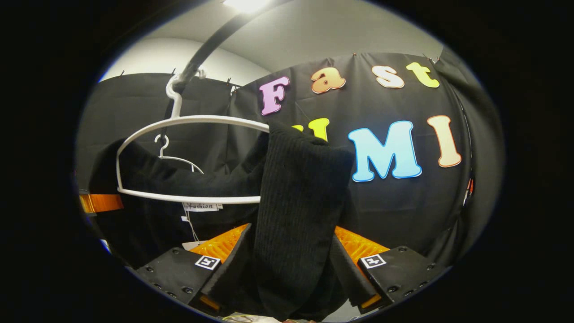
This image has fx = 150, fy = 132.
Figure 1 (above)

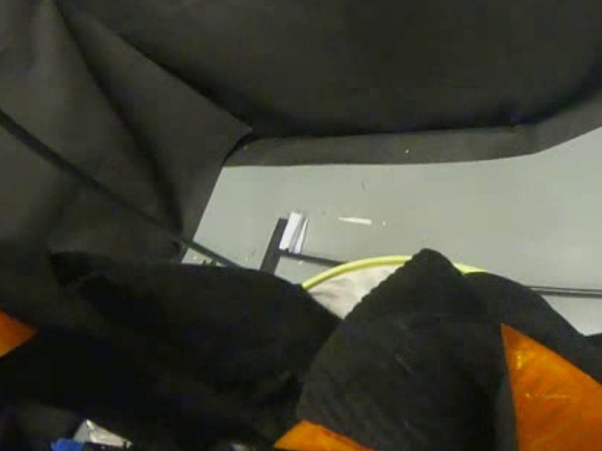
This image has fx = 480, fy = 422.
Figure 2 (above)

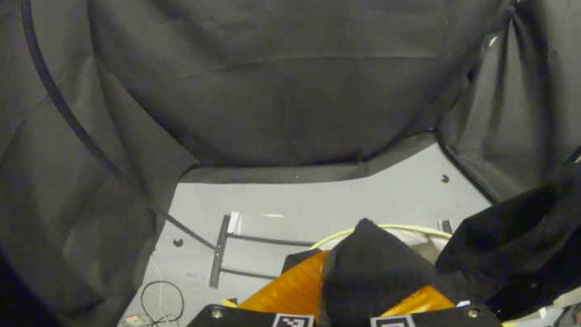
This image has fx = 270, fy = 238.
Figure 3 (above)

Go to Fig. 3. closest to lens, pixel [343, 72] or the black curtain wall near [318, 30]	black curtain wall near [318, 30]
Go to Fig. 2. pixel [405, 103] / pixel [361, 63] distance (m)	0.157
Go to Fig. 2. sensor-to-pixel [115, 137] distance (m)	1.046
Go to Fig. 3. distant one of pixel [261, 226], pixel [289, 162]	pixel [289, 162]
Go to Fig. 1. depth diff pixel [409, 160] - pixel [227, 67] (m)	-1.422
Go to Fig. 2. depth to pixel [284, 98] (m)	1.064
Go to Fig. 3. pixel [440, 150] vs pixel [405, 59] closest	pixel [405, 59]
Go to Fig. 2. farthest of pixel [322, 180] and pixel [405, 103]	pixel [322, 180]
